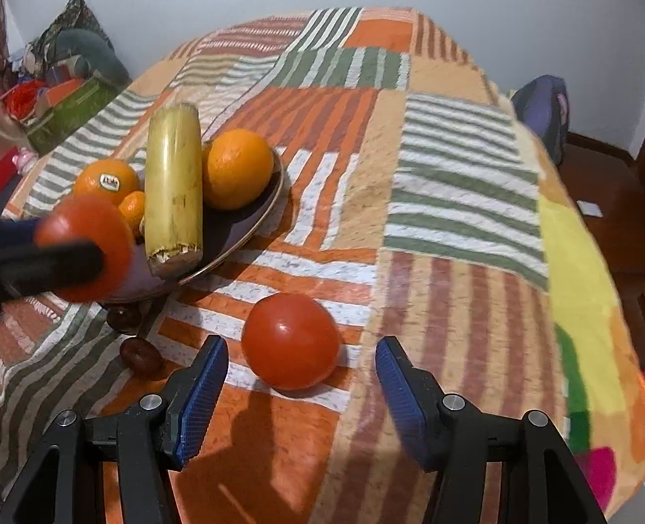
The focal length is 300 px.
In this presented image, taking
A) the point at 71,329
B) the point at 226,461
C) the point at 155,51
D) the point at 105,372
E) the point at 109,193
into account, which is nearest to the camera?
the point at 226,461

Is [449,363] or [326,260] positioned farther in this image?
[326,260]

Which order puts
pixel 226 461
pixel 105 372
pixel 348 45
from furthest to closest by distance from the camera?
pixel 348 45 > pixel 105 372 > pixel 226 461

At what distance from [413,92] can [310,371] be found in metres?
0.34

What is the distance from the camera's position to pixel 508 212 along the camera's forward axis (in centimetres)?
20.3

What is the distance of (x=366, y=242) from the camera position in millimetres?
190

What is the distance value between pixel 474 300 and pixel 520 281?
0.04 m

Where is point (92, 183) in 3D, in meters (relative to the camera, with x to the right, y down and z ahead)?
(-0.190, -0.068, 0.195)

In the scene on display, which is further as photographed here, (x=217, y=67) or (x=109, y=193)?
(x=217, y=67)

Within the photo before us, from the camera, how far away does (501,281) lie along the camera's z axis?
162 mm

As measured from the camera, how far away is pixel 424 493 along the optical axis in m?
0.10

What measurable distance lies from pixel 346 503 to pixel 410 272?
12.6 centimetres

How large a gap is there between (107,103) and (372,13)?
4.919ft

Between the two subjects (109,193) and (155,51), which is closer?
(109,193)

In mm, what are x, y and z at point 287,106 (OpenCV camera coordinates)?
(-40, -189, 334)

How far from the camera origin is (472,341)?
0.14 metres

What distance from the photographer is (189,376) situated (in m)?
0.08

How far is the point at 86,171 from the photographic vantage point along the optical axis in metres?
0.20

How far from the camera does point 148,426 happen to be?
2.36 inches

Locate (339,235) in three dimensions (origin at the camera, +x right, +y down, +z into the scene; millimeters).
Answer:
(12, -18, 203)

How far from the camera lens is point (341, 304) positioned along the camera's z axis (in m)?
0.17

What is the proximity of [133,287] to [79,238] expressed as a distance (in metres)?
0.10

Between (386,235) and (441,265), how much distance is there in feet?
0.14
